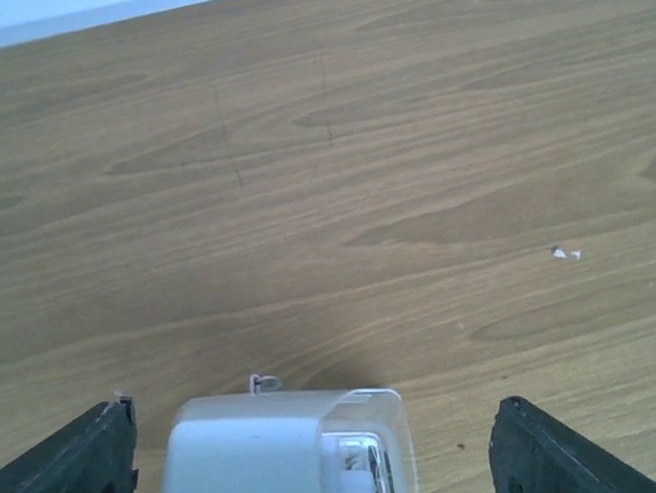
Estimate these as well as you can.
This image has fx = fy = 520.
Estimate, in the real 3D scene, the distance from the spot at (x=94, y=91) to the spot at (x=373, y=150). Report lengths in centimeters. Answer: About 19.5 cm.
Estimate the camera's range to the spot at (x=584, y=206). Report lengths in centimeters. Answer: About 32.3 cm.
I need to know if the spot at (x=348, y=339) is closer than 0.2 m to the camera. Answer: No.
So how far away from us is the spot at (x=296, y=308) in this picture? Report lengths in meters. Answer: About 0.293 m.
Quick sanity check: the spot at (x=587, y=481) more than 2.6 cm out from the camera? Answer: Yes.
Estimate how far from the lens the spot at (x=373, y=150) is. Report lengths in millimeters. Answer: About 335 mm.
